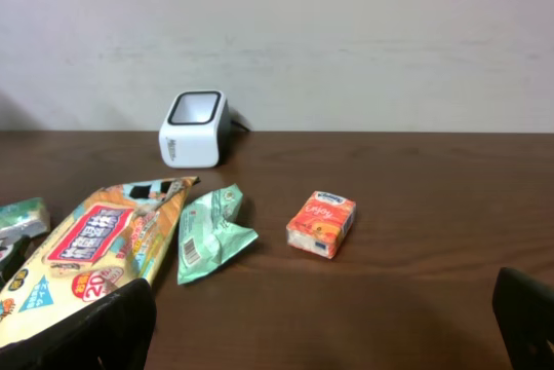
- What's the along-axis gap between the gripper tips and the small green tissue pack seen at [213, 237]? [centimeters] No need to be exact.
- 19 cm.
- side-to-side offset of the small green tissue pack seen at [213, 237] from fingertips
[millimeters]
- 97 mm to the left.
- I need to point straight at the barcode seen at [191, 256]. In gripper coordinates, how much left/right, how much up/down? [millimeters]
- 118 mm to the left / 119 mm down.
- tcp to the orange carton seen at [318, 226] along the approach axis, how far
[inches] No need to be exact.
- 8 in.
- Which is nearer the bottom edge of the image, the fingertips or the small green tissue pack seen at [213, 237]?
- The fingertips.
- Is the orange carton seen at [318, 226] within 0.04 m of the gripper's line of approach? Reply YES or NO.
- NO.
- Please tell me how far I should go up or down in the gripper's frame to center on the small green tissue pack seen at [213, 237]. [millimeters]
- 103 mm down.
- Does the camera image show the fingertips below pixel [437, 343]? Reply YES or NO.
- NO.
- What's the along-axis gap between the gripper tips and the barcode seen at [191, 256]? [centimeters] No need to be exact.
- 18 cm.
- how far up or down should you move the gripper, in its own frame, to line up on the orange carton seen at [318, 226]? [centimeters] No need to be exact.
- 11 cm down.
